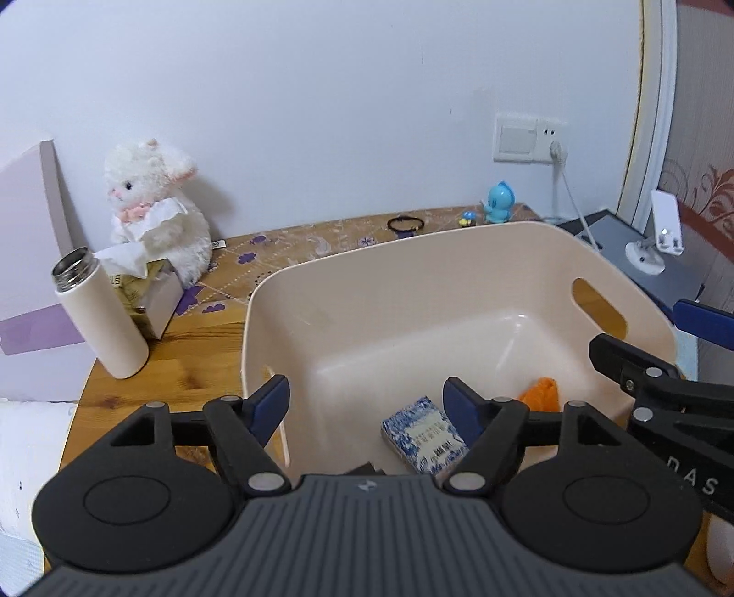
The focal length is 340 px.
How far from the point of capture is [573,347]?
0.983 ft

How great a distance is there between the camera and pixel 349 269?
0.282 meters

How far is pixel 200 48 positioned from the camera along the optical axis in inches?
13.75

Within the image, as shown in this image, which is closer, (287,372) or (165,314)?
(287,372)

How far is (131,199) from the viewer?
0.371m

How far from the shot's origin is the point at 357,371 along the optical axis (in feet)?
1.071

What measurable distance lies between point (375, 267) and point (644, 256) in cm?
57.7

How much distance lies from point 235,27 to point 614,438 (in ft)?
1.849

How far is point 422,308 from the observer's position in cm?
33.1

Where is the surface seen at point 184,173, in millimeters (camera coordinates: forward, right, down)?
(392, -248, -171)

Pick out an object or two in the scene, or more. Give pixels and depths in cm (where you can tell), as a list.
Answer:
- orange cloth (542, 394): 25.7 cm
- beige plastic basket (459, 257): 30.9 cm
- tissue box (152, 294): 36.6 cm
- open white bottle (101, 312): 27.6 cm
- blue-and-white patterned box (425, 436): 24.3 cm
- black hair tie (406, 224)

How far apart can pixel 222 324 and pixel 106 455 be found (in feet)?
1.170

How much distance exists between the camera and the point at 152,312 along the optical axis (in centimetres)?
36.1

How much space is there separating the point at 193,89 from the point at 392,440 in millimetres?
522

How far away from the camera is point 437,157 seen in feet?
1.762

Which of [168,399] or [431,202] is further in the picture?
[431,202]

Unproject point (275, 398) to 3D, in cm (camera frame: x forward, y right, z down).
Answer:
(12.4, -3.6, 3.8)

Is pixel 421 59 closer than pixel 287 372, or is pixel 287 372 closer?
pixel 287 372
